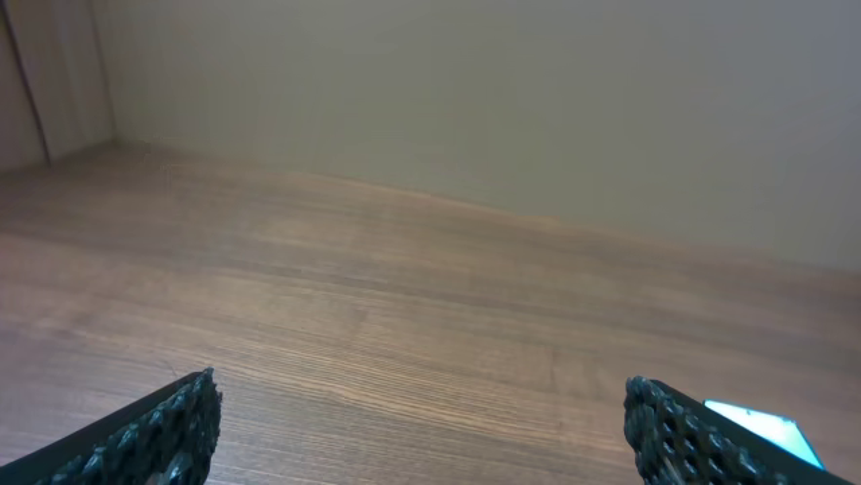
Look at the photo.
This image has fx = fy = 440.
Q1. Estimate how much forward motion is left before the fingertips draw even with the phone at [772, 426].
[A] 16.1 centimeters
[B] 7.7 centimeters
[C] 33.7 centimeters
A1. A

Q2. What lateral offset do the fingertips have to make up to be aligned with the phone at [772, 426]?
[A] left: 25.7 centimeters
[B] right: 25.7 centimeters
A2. B

